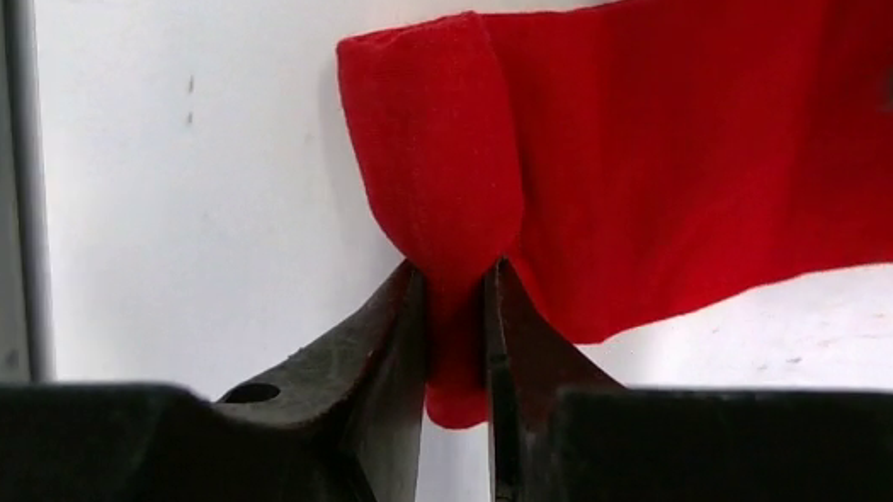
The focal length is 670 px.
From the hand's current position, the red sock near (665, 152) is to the right.
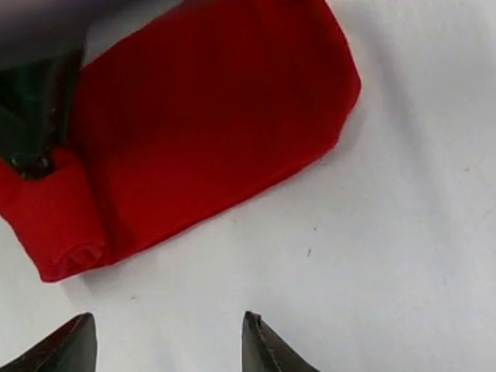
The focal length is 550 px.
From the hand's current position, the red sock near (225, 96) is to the right.
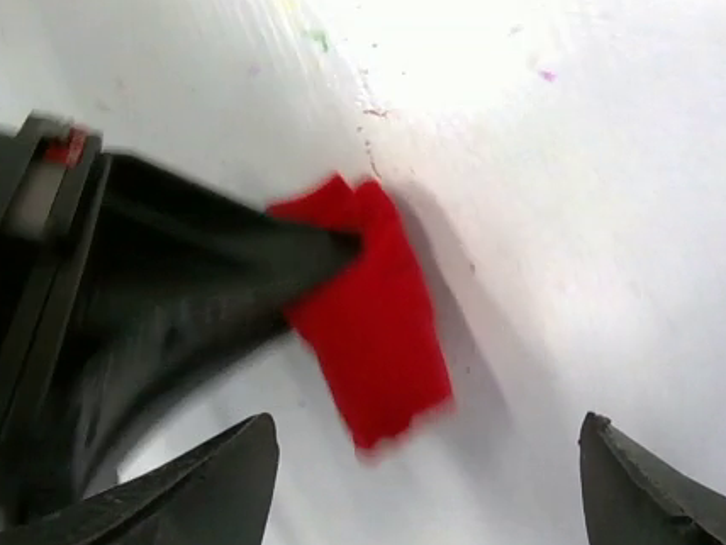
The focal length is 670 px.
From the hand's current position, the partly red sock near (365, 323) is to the left.
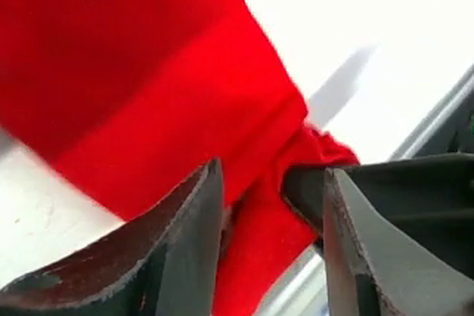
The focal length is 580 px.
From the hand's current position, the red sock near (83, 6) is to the left.
